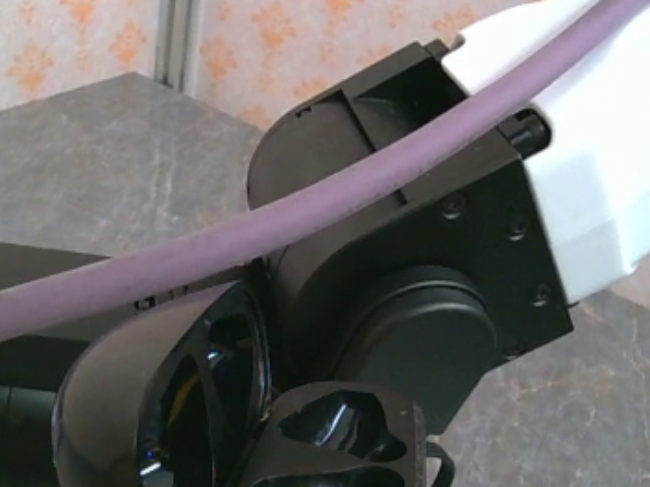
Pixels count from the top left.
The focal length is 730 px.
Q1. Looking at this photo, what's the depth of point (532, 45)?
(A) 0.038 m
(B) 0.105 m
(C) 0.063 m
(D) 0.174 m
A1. D

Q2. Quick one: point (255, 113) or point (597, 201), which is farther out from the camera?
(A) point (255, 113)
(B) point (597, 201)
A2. A

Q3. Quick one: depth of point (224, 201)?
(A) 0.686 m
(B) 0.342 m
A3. A

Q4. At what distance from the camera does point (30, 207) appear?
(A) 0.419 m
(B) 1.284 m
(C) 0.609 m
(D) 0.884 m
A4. C

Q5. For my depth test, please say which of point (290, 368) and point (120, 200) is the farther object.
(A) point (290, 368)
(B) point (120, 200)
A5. B

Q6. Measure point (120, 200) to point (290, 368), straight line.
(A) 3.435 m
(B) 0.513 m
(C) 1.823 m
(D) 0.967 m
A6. B

